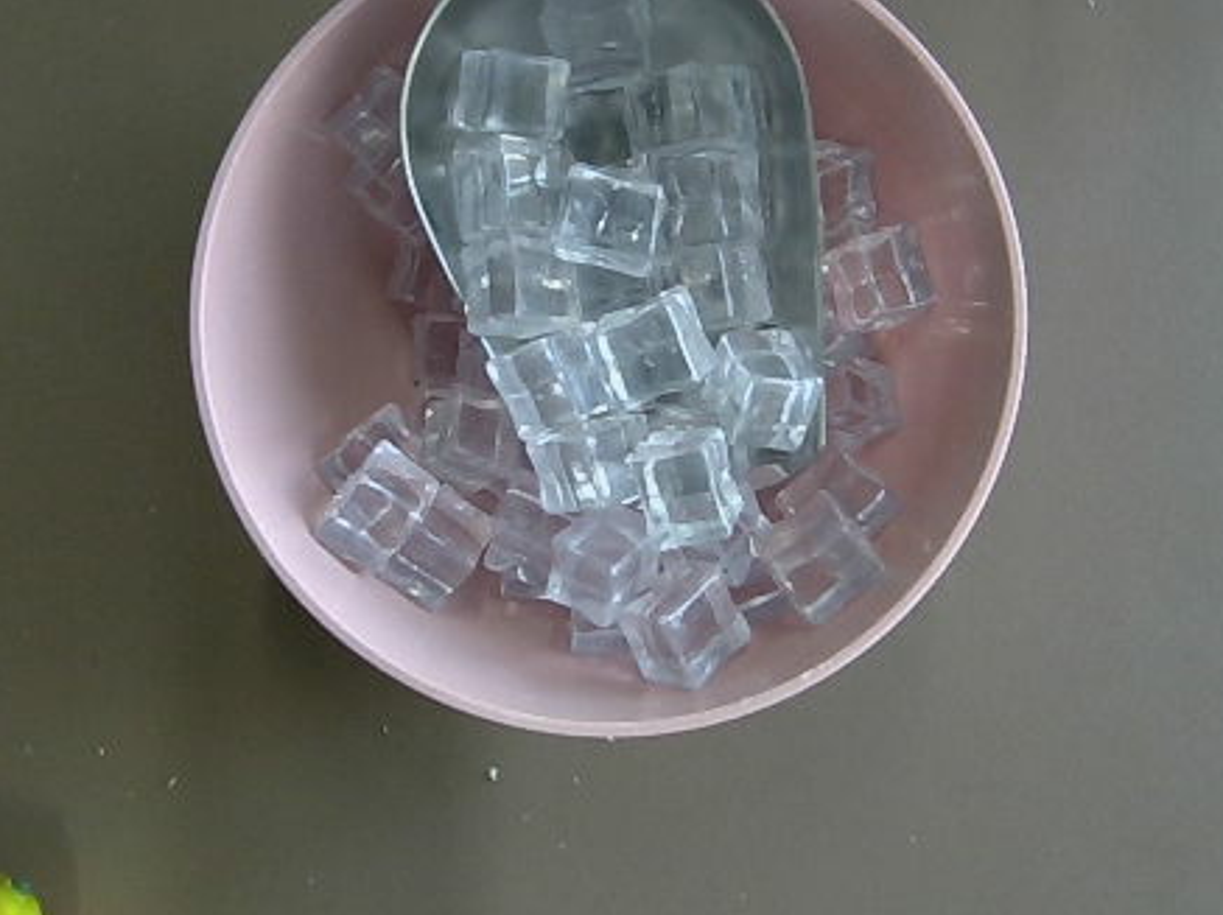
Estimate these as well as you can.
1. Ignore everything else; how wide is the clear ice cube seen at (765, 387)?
around 1.1 inches
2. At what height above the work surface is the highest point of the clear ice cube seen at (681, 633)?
around 3.1 inches
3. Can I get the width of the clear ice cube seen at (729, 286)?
around 0.8 inches
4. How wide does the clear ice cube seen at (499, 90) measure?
around 1.1 inches
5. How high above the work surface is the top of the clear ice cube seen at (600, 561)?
around 3.2 inches
